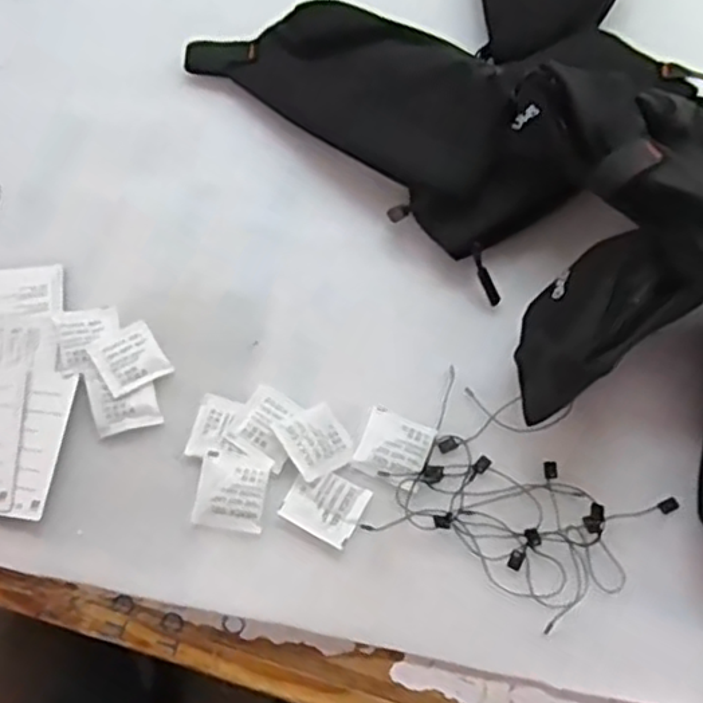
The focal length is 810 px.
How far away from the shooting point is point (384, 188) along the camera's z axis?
54.5 cm

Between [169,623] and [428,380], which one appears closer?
[169,623]

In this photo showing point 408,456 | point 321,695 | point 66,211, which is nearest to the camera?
point 321,695

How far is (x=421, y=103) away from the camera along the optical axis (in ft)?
1.64

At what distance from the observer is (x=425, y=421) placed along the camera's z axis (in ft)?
1.58

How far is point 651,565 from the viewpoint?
45.4 centimetres

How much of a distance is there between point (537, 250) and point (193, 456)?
0.811 feet

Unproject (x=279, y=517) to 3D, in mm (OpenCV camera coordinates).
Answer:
(-40, 93, 444)

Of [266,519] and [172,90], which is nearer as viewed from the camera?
[266,519]

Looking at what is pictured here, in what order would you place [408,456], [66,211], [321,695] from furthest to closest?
[66,211] > [408,456] > [321,695]

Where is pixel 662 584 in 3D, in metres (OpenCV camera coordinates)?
(0.169, 0.128, 0.450)

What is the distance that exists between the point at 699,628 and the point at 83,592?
1.107ft

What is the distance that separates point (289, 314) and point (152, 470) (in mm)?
129

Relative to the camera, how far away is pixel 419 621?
1.433 feet

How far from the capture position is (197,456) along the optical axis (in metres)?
0.46

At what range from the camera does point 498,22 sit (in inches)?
23.24

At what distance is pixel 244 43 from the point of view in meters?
0.57

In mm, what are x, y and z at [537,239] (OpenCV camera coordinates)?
(114, -69, 520)

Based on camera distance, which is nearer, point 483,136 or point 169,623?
point 169,623

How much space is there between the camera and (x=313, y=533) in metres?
0.44

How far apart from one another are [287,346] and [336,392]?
42 mm

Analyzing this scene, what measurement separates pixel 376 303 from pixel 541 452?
0.441 ft

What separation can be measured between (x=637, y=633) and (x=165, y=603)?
0.846ft
